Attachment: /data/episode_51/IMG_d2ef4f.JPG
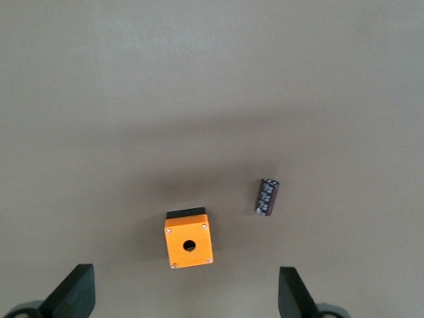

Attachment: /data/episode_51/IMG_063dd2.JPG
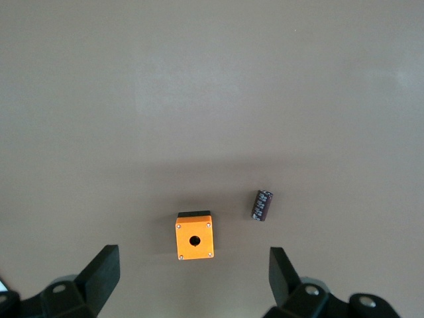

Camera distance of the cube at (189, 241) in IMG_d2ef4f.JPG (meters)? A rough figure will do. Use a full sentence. The image puts the cube at (189, 241) in IMG_d2ef4f.JPG at a depth of 0.54 m.
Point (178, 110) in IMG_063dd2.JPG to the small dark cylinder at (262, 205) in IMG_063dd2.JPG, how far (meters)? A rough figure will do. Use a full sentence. In the real scene, point (178, 110) in IMG_063dd2.JPG and the small dark cylinder at (262, 205) in IMG_063dd2.JPG are separated by 0.26 m, point to point.
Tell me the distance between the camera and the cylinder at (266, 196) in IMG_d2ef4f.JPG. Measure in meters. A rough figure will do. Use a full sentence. From where the picture was taken, the cylinder at (266, 196) in IMG_d2ef4f.JPG is about 0.55 m away.
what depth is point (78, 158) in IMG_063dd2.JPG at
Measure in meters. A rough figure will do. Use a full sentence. Point (78, 158) in IMG_063dd2.JPG is at a depth of 0.53 m.
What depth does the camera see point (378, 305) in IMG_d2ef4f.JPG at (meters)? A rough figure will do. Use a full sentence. The range from the camera to point (378, 305) in IMG_d2ef4f.JPG is 0.67 m.
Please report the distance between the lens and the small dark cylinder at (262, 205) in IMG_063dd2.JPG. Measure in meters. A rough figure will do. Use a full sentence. In camera coordinates, the small dark cylinder at (262, 205) in IMG_063dd2.JPG has a depth of 0.54 m.
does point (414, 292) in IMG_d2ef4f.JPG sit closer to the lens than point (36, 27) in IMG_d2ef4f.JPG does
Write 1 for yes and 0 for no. 0
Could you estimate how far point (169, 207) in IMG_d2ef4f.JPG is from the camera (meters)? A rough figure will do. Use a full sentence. Along the camera's viewing axis, point (169, 207) in IMG_d2ef4f.JPG is 0.57 m out.
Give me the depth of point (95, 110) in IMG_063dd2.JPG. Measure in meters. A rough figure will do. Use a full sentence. The distance between the lens and point (95, 110) in IMG_063dd2.JPG is 0.52 m.
